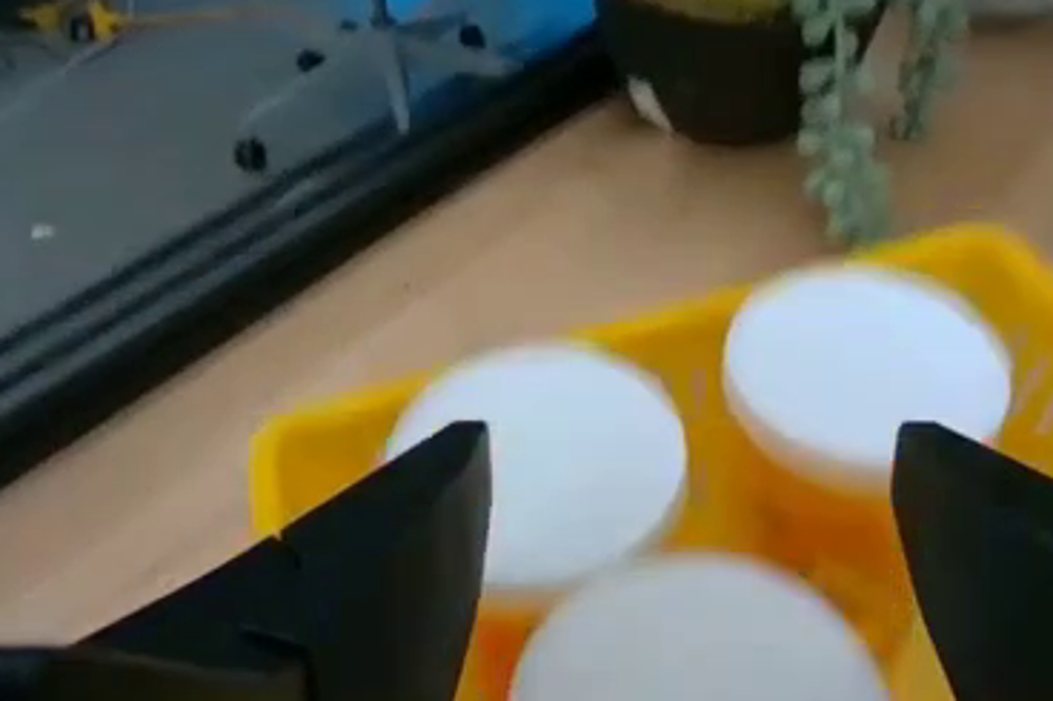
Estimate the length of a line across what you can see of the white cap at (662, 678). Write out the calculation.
Real size: about 4.2 cm
Edge pixels: (516, 678), (879, 678)
Apparent size = 879 - 516 = 363 px
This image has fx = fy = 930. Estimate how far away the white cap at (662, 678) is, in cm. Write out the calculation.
Depth = focal length * real size / apparent size = 930 * 4.2 / 363 = 10.8 cm
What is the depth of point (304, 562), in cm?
7.0
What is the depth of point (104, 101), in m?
2.175
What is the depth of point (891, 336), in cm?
14.8
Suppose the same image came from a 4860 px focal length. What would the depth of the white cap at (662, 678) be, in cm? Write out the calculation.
Depth = focal length * real size / apparent size = 4860 * 4.2 / 363 = 56.2 cm
